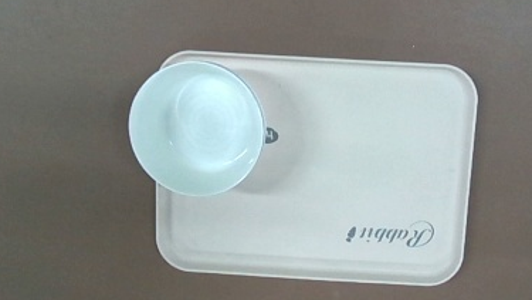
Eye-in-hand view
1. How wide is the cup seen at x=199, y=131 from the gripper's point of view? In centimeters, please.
11.9 centimeters
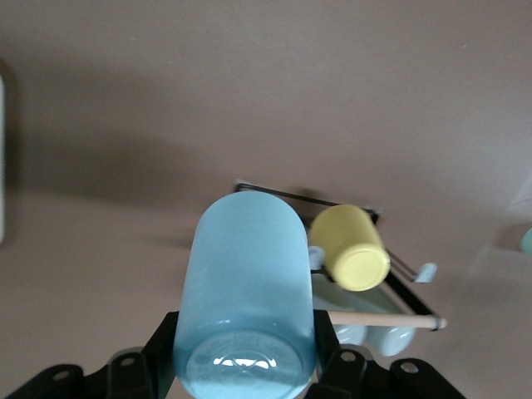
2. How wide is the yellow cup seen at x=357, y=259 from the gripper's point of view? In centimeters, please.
7.0 centimeters
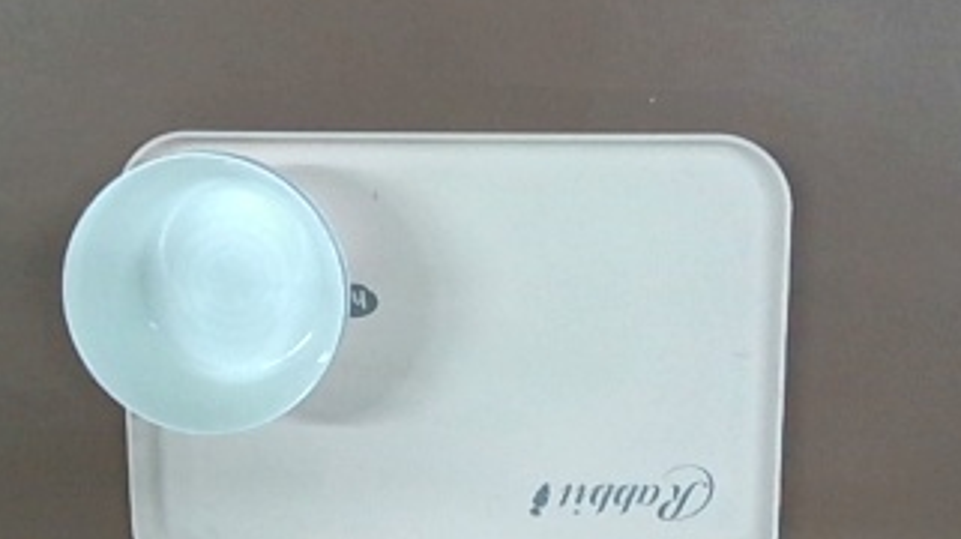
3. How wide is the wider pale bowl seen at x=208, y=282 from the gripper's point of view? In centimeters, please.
11.9 centimeters
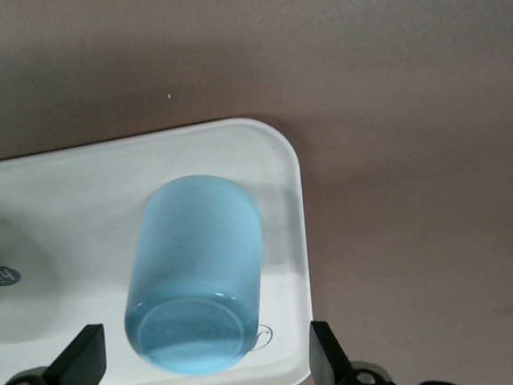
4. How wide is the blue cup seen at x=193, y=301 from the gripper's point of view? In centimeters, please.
5.9 centimeters
